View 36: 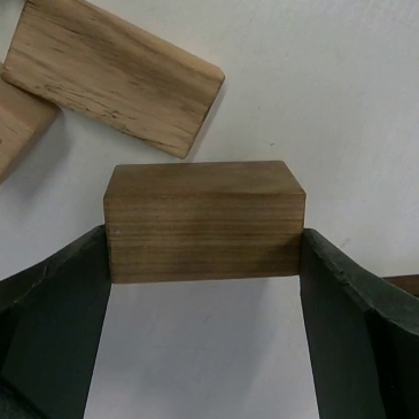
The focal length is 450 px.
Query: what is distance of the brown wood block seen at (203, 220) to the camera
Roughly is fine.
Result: Its depth is about 13 cm.
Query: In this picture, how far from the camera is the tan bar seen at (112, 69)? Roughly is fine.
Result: Approximately 13 cm.
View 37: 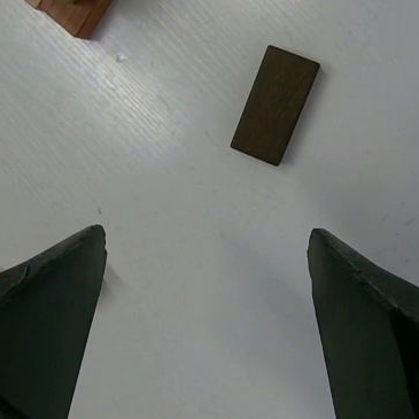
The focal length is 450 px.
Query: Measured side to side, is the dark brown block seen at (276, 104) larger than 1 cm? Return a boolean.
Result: True
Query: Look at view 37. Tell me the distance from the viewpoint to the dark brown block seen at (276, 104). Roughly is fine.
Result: Somewhere near 24 cm.
